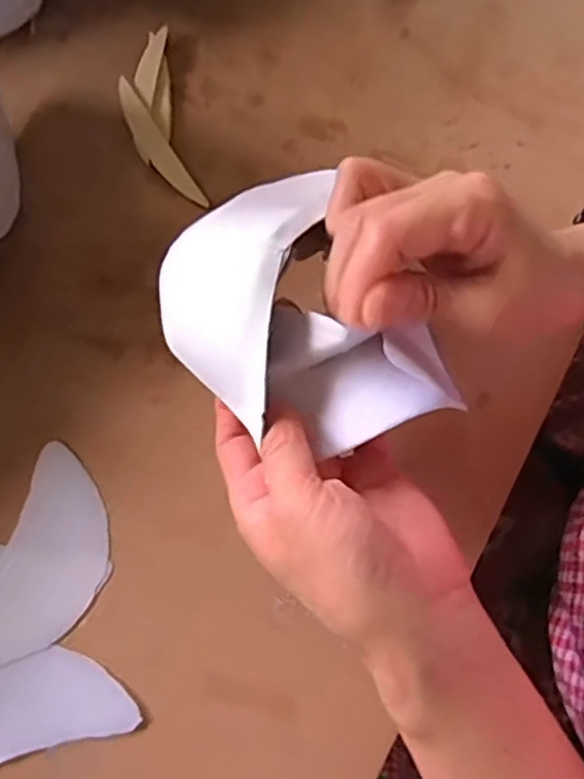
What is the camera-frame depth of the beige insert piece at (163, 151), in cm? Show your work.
Opposite edges: (120, 76), (206, 209)
Real size across the view: about 8.3 cm
Apparent size = sqrt((206 - 120)^2 + (209 - 76)^2) = 158 px
Focal length: about 700 px
Distance from the camera = focal length * real size / apparent size = 700 * 8.3 / 158 = 36.8 cm
